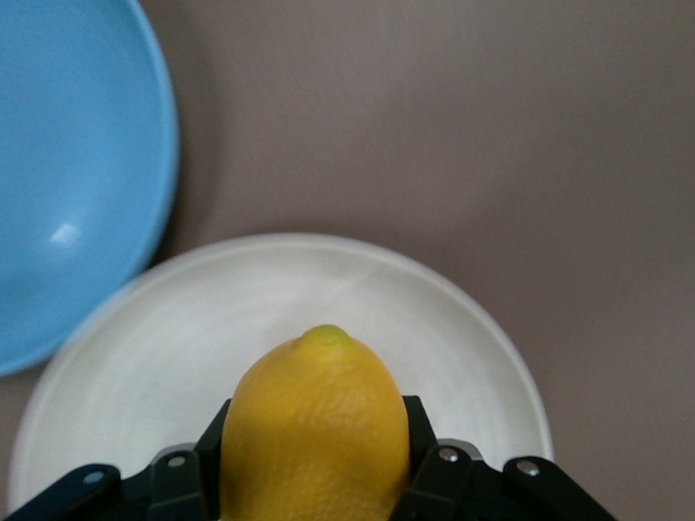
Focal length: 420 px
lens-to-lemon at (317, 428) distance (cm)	11
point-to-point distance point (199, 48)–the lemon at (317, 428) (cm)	17
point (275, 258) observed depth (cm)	19
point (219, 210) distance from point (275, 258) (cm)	4
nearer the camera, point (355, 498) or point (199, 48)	point (355, 498)
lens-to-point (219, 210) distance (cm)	20
